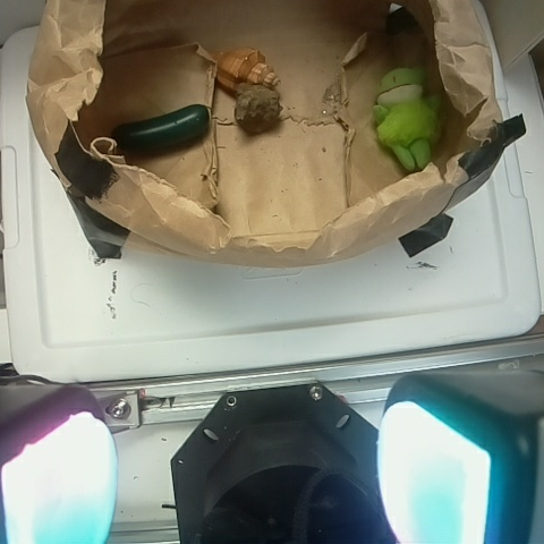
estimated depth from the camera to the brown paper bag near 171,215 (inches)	6
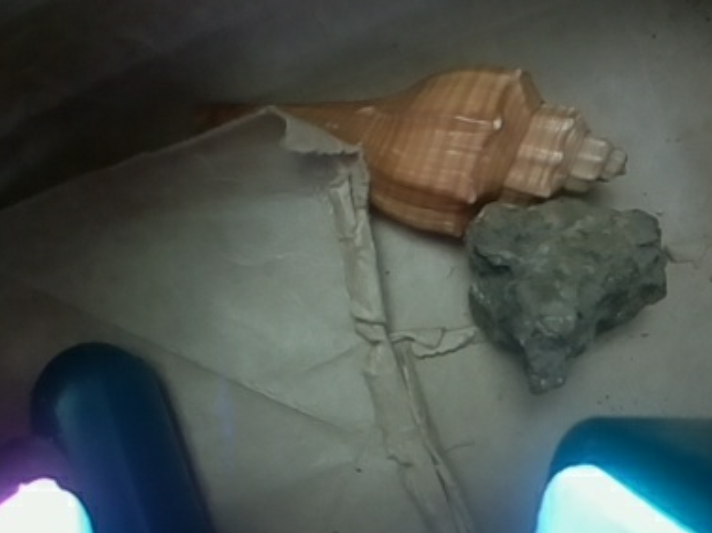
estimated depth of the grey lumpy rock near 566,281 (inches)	4
